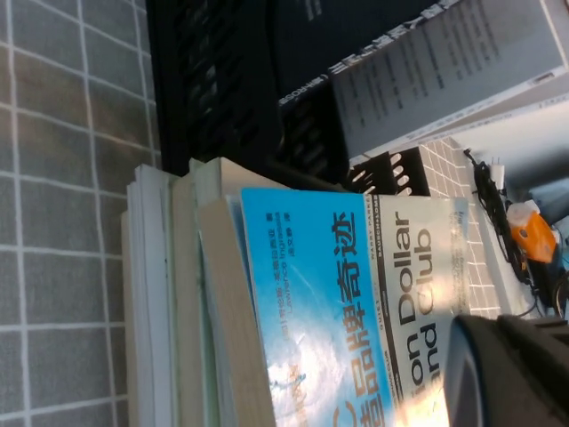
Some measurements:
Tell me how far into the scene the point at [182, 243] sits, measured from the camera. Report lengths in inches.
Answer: approximately 12 in
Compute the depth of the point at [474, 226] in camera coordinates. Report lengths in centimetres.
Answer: approximately 101 cm
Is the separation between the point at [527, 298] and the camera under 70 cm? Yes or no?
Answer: no
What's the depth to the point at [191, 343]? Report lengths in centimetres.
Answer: approximately 28 cm
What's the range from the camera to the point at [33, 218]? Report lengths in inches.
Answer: approximately 11 in
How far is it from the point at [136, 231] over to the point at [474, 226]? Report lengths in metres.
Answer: approximately 0.84 m
